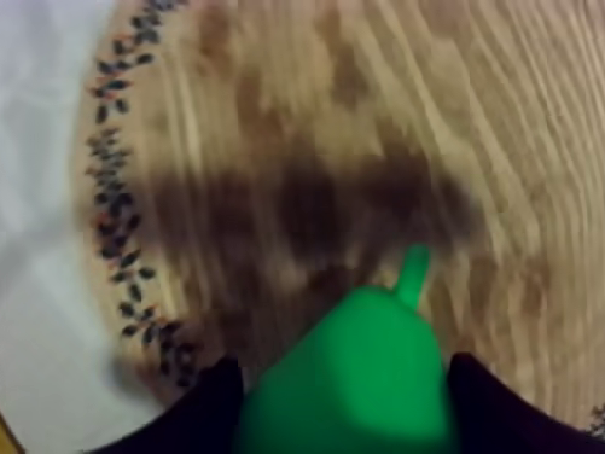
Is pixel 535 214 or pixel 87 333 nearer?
pixel 535 214

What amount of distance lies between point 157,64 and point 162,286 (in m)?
0.103

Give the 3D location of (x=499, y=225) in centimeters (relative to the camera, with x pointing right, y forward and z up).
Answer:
(8.5, 18.9, 0.1)

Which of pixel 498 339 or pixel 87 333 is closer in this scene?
pixel 498 339

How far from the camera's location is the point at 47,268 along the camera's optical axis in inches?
8.87

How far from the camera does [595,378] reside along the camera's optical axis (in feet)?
0.600

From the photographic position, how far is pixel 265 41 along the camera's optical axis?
197 millimetres

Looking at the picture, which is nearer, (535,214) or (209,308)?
(535,214)

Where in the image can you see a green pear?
(352, 374)

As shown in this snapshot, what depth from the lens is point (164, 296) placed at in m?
0.211

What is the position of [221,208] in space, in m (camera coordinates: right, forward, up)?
(-0.036, 0.205, 0.008)

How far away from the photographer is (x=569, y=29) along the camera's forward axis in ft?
0.569

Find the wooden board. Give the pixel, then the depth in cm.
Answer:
(510,146), 18.5 cm

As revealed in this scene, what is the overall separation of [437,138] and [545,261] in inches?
2.87

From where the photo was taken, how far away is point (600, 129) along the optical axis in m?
0.176

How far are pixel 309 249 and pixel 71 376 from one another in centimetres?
15.6

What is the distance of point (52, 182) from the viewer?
0.220 metres

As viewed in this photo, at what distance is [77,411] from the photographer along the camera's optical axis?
23.3 centimetres

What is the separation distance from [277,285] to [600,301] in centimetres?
15.0
